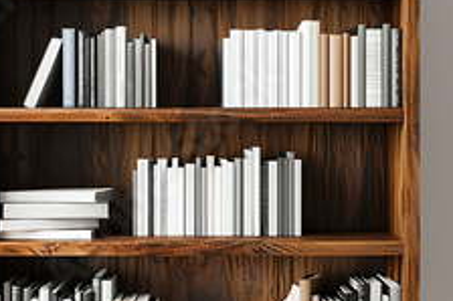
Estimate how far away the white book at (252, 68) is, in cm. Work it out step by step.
Opposite edges: (251, 30), (251, 107)
Physical span ≈ 19.1 cm
Span in pixels = 107 - 30 = 77 px
Focal length ≈ 860 px
Depth = focal length × physical span / span in pixels = 860 × 19.1 / 77 = 213.3 cm
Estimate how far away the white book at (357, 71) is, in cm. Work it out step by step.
Opposite edges: (357, 28), (357, 107)
Physical span ≈ 19.5 cm
Span in pixels = 107 - 28 = 79 px
Depth = focal length × physical span / span in pixels = 860 × 19.5 / 79 = 212.3 cm
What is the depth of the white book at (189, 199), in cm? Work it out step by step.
Opposite edges: (189, 162), (190, 236)
Physical span ≈ 18.6 cm
Span in pixels = √((190 - 189)² + (236 - 162)²) = 74 px
Depth = focal length × physical span / span in pixels = 860 × 18.6 / 74 = 216.2 cm
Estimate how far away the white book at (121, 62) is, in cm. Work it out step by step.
Opposite edges: (121, 26), (120, 107)
Physical span ≈ 20.1 cm
Span in pixels = √((121 - 120)² + (107 - 26)²) = 81 px
Depth = focal length × physical span / span in pixels = 860 × 20.1 / 81 = 213.4 cm
